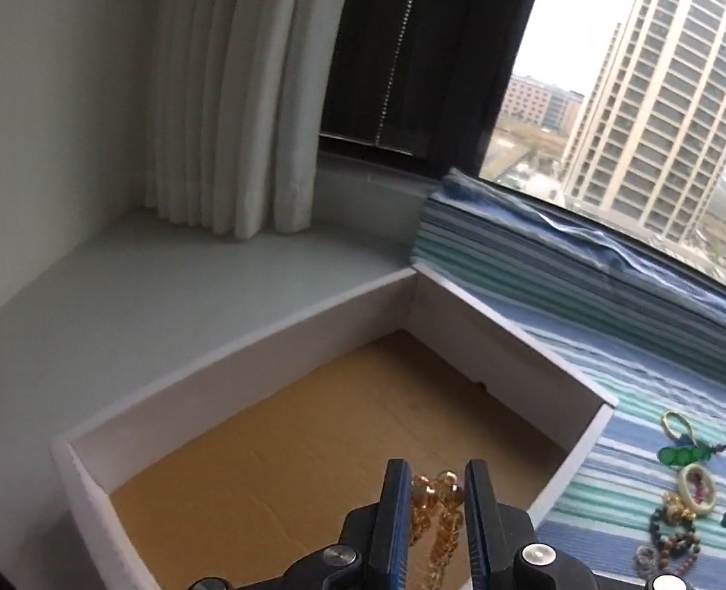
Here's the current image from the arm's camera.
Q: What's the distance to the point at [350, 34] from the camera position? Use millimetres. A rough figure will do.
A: Approximately 763 mm.
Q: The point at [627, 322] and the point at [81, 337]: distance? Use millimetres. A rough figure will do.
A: The distance is about 906 mm.
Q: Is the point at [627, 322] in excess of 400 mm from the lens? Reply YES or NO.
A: YES.
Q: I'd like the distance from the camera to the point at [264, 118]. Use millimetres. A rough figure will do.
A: That's 659 mm.
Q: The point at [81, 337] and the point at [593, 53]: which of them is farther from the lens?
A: The point at [593, 53], by depth.
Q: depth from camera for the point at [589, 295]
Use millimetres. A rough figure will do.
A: Close to 686 mm.
